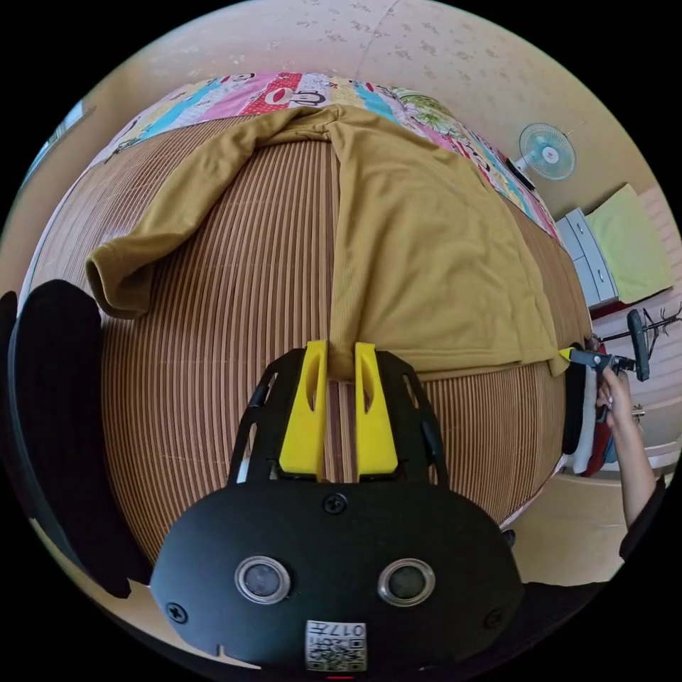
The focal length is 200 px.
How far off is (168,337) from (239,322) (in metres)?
0.073

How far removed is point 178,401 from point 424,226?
0.339 m

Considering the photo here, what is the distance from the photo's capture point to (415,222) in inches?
8.82

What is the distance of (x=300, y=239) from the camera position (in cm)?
18.5

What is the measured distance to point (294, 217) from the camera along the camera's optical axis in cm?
18.7

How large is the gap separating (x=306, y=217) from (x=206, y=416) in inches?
8.68

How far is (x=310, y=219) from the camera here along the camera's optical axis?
0.629 feet

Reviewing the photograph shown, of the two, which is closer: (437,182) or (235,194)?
(235,194)

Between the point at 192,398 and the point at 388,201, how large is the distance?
0.311m

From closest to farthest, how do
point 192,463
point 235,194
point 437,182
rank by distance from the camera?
point 192,463 → point 235,194 → point 437,182

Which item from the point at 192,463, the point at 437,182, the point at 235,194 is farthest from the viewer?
the point at 437,182

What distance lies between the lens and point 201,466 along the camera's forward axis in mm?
127

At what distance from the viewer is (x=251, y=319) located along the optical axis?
16.0 cm

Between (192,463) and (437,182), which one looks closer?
(192,463)

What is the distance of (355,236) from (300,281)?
0.078 metres

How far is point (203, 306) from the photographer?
0.495 ft

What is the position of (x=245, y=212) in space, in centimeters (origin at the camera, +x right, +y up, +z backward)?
(-10.9, 14.6, -17.3)

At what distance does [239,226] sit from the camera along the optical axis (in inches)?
6.71

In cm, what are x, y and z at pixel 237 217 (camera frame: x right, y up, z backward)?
(-11.6, 13.9, -17.1)

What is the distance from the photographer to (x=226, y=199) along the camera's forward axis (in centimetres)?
17.1

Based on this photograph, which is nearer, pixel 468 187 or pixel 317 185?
pixel 317 185

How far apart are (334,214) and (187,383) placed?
228mm

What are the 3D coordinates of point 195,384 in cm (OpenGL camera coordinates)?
(-12.6, -3.2, -13.9)
